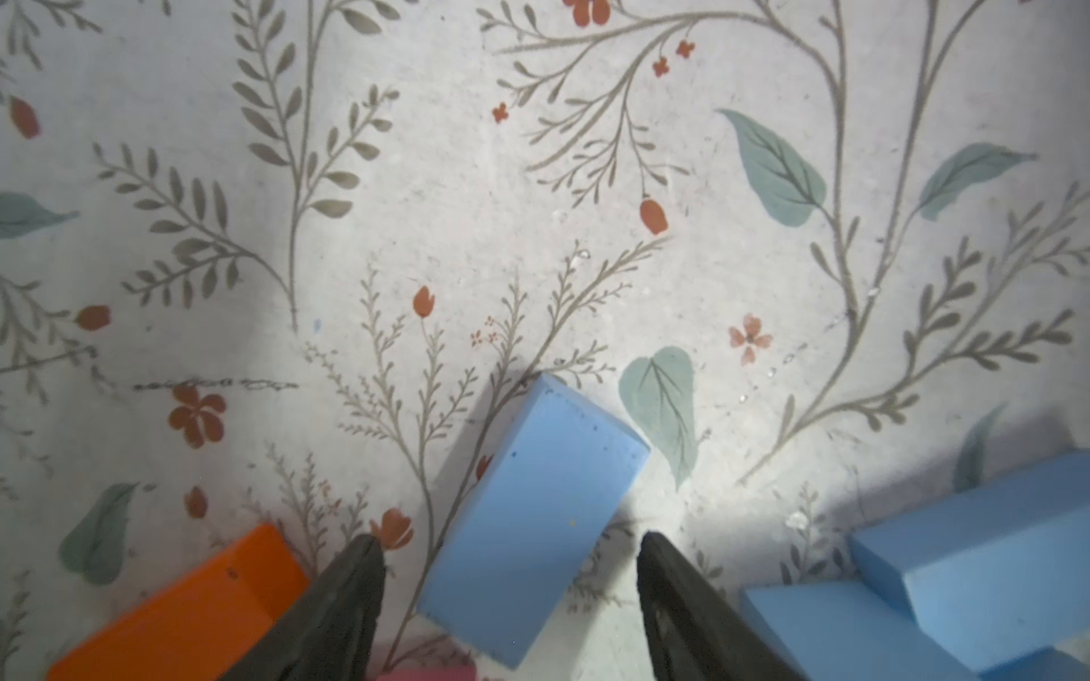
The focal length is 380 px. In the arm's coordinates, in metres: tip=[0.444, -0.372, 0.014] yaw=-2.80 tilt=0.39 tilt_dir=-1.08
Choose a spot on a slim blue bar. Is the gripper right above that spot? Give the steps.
Slim blue bar: pixel (569, 459)
Where the gripper would land: (518, 552)
Gap right in the image ≈ 0.012 m
Gap up in the image ≈ 0.023 m
Image right, in the arm's axes = (cos(yaw), sin(yaw)) = (cos(-2.80), sin(-2.80)) = (-0.942, -0.335)
Image up, in the arm's axes = (-sin(yaw), cos(yaw)) = (0.335, -0.942)
Move = gap right · image right + gap up · image up = 0.012 · (-0.942, -0.335) + 0.023 · (0.335, -0.942) = (-0.004, -0.026) m
Target = tip + move = (0.444, -0.372) + (-0.004, -0.026) = (0.440, -0.398) m
Length of the move = √((-0.004)² + (-0.026)²) = 0.026 m
Lined up (within 0.02 m)? 0.026 ≥ 0.02, so no
